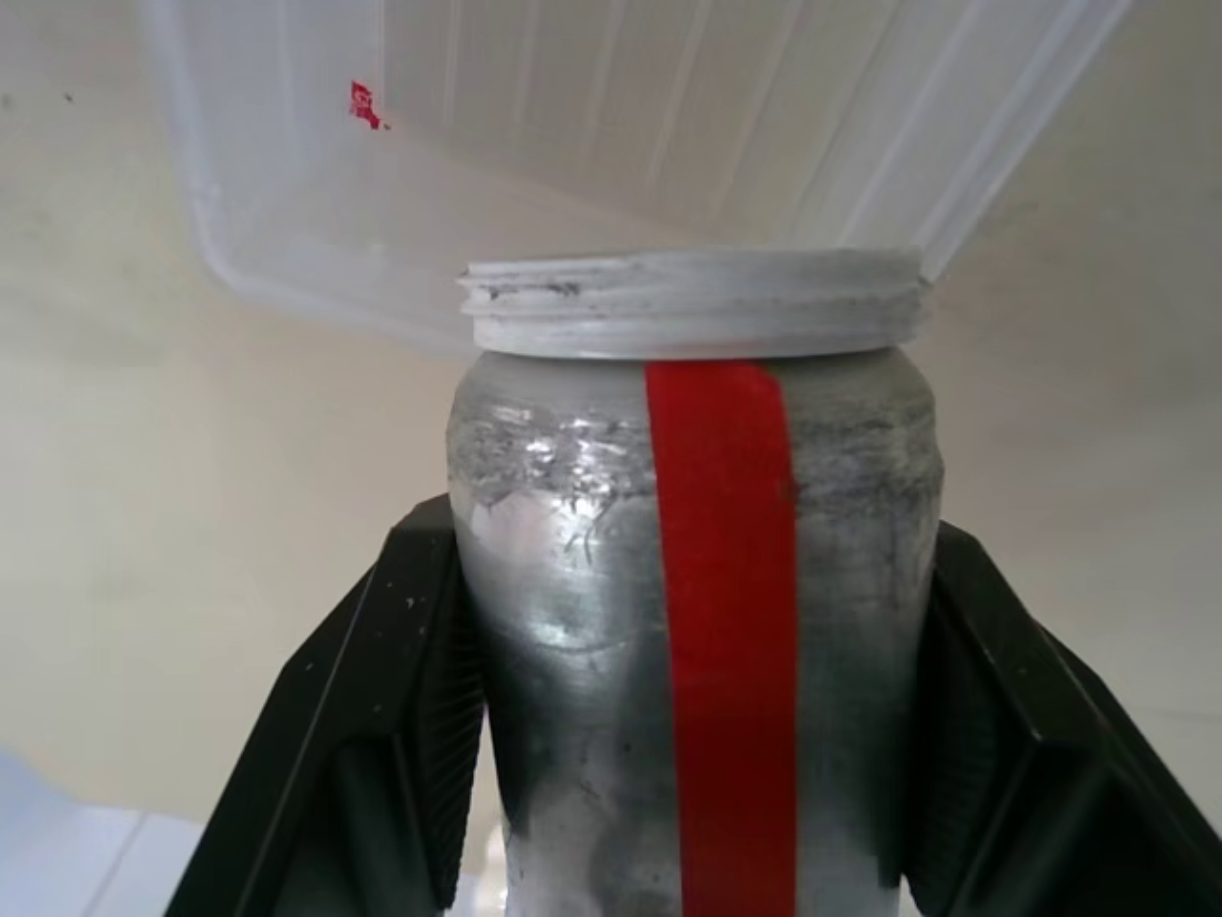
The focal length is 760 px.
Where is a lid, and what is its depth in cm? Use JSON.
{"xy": [652, 304], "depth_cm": 5.9}
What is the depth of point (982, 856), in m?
0.061
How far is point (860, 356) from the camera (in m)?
0.064
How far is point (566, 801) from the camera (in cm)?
7.0
